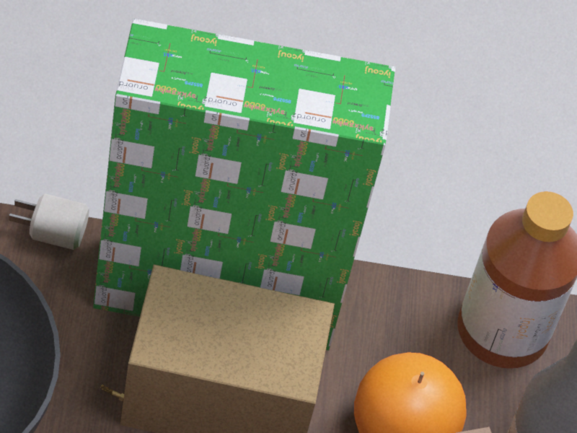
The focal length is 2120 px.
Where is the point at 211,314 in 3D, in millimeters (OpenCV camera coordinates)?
(-48, 61, 1325)

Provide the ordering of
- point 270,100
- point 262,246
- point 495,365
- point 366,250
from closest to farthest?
1. point 270,100
2. point 262,246
3. point 495,365
4. point 366,250

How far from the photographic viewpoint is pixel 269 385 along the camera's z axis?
130.0cm

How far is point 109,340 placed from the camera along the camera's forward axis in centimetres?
139.5

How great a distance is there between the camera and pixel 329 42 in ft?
8.279

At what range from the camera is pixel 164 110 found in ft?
4.038

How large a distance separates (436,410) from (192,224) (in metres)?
0.192

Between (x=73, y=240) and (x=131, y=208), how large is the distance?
0.385 feet

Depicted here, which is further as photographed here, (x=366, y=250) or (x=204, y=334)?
(x=366, y=250)

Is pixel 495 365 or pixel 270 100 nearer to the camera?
pixel 270 100

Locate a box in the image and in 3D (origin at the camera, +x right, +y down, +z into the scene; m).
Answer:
(239, 164), at (-0.029, -0.031, 1.263)

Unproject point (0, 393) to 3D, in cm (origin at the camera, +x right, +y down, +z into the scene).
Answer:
(-18.3, 11.3, 134.8)

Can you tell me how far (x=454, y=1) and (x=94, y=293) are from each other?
4.201ft

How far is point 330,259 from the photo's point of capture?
132.8cm

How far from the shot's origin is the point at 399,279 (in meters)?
1.453

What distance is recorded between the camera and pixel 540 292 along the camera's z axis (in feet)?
4.425

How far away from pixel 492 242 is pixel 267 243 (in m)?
0.148

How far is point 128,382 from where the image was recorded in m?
1.315

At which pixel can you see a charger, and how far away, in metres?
(55,220), 1.416 metres
